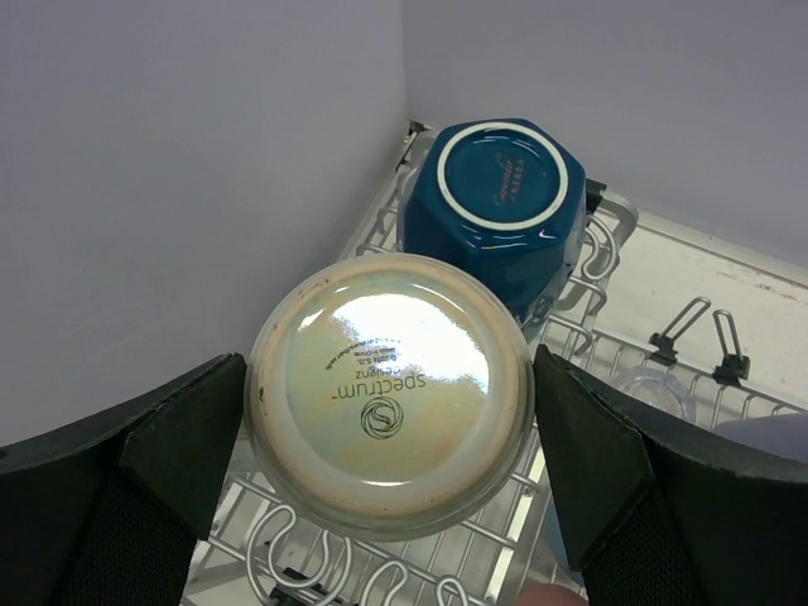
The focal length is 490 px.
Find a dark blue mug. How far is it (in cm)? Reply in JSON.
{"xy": [500, 208], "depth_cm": 17.0}
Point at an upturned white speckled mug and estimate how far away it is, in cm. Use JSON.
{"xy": [389, 392], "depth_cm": 13.3}
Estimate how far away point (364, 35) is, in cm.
46.8
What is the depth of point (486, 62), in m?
0.523
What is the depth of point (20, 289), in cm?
25.2
